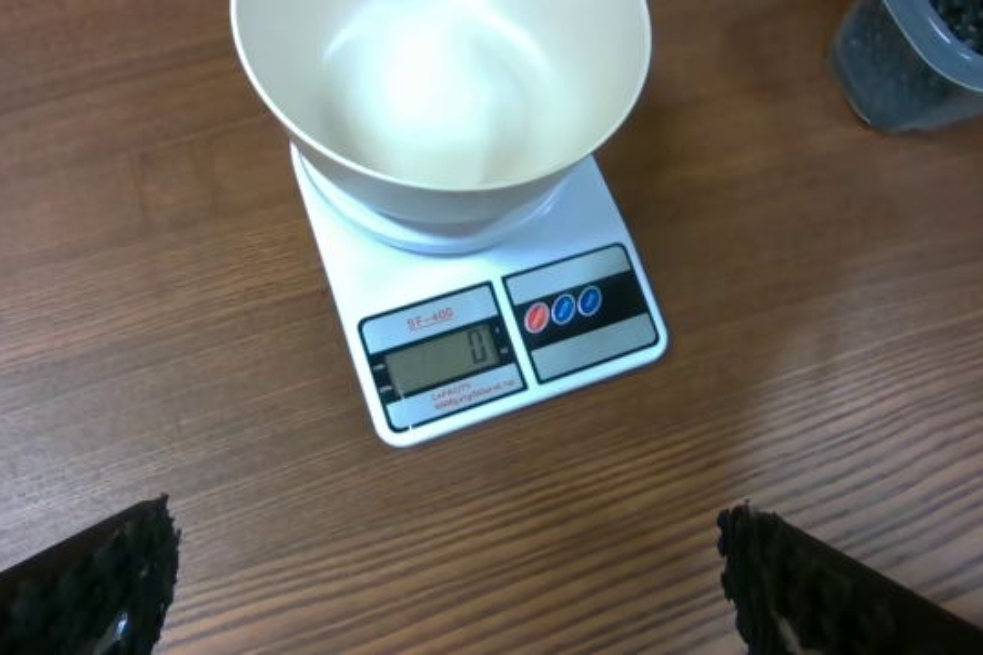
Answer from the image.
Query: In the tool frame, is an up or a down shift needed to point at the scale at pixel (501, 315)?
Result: down
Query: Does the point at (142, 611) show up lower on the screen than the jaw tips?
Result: yes
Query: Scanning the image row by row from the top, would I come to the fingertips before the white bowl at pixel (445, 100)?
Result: no
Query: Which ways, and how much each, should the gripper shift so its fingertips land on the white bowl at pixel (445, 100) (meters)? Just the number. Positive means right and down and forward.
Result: (-0.009, -0.045, +0.243)
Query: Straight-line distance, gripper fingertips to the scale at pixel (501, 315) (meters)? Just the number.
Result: 0.196
